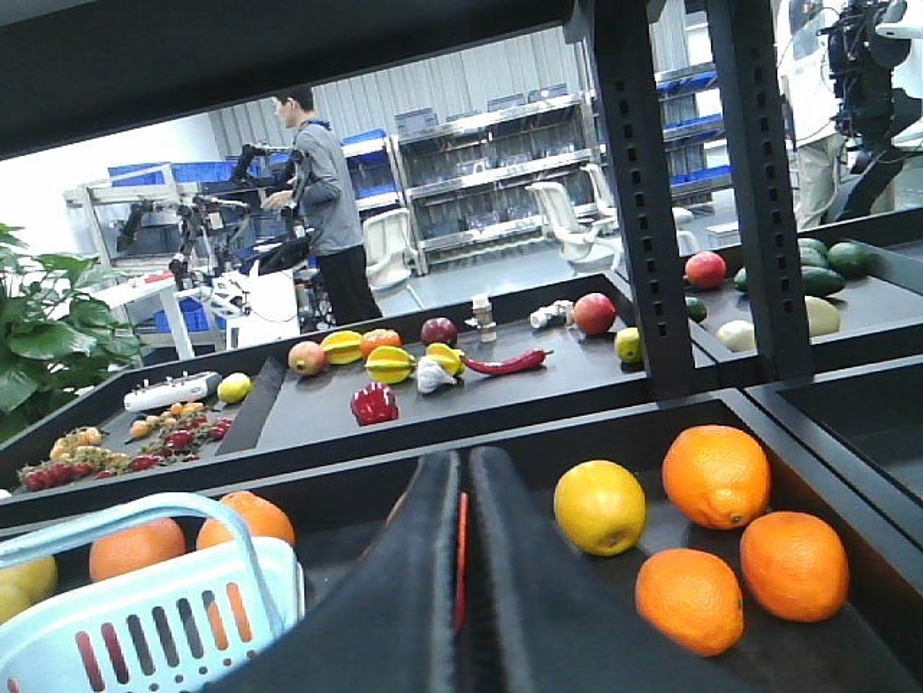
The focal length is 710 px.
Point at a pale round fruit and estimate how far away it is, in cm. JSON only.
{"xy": [15, 599], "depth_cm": 73.4}
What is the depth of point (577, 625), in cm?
6.9
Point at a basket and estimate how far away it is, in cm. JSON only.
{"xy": [133, 631], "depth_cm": 54.5}
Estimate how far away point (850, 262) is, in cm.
145.8
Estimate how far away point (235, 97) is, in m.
0.939
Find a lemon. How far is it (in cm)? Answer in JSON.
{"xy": [600, 508], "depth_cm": 65.3}
